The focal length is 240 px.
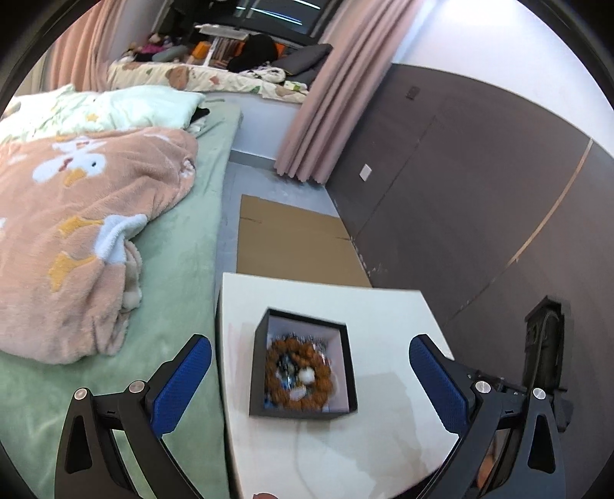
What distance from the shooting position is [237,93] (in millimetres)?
1205

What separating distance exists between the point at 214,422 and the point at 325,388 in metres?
0.132

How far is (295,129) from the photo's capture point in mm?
1365

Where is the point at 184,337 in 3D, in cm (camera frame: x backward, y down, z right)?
(-24.8, 8.5, -15.0)

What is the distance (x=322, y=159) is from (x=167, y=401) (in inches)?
70.08

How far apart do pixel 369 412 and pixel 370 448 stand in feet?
0.174

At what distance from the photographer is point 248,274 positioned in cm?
94.7

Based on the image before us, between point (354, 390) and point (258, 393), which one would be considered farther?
point (354, 390)

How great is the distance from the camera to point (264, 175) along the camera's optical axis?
1.634 m

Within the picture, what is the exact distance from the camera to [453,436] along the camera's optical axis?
273 mm

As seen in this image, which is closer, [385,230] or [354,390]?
[354,390]

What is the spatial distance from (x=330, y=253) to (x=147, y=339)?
110.7cm

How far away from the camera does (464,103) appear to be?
705 mm

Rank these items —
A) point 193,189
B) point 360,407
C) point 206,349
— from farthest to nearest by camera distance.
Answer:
1. point 193,189
2. point 360,407
3. point 206,349

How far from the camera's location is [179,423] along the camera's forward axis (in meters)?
0.177

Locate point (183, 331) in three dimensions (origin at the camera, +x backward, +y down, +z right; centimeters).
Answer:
(-25.3, 7.9, -15.4)

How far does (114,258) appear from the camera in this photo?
8.33 inches

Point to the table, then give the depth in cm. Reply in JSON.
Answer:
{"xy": [384, 441], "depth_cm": 24.4}
